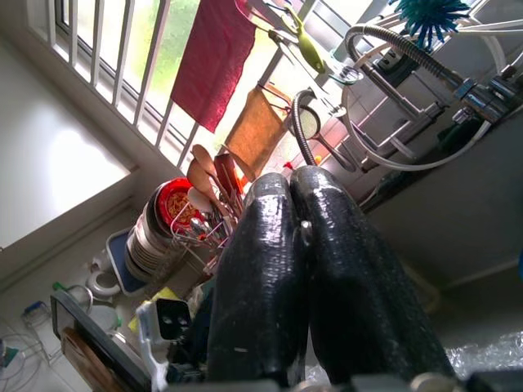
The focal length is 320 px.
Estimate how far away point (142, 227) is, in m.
0.92
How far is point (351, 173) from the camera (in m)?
0.68
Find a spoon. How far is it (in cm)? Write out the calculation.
Location: (197, 175)
Opposite edges: (189, 166), (227, 215)
Apparent span = sqrt((227 - 189)^2 + (215 - 166)^2) = 62 px
Real span ≈ 15.8 cm
Depth = focal length * real span / apparent span = 320 * 15.8 / 62 = 81.5 cm
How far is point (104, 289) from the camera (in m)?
1.06
